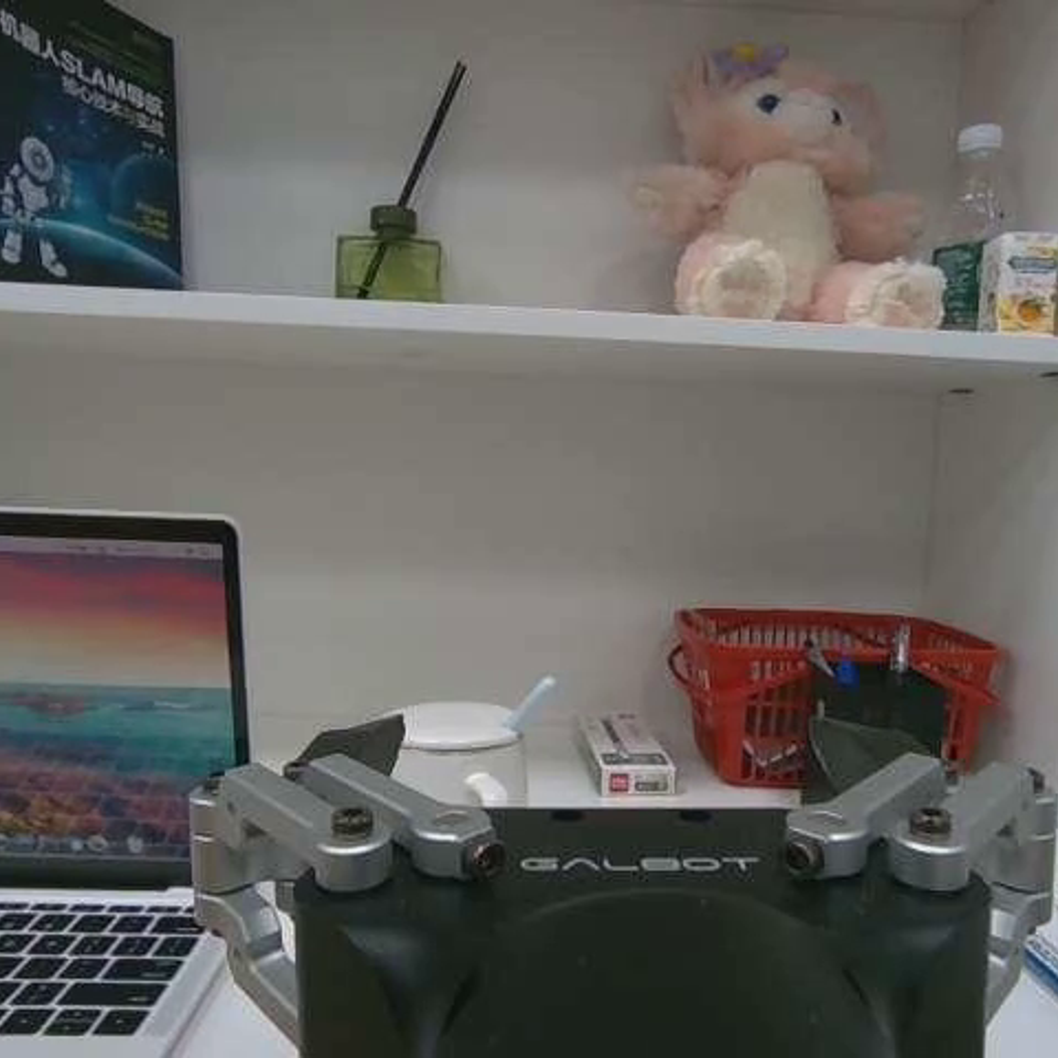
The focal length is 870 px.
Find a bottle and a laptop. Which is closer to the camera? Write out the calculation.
Bottle: pixel (393, 258), depth ≈ 75.0 cm
Laptop: pixel (60, 660), depth ≈ 41.9 cm
Compare the depths: 41.9 < 75.0
Closer to the camera: laptop
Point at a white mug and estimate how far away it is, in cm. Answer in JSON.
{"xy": [461, 759], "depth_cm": 45.7}
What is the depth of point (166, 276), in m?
0.741
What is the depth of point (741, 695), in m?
0.651
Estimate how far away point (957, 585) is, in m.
0.772
